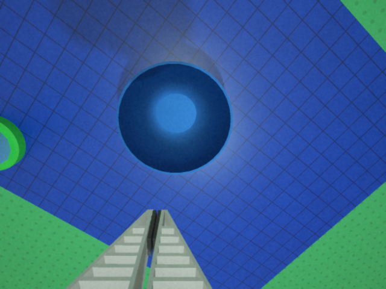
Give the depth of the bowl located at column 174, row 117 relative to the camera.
about 375 mm
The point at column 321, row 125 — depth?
about 394 mm
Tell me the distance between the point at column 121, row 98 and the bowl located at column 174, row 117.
about 95 mm
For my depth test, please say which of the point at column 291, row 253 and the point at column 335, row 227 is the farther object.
the point at column 335, row 227
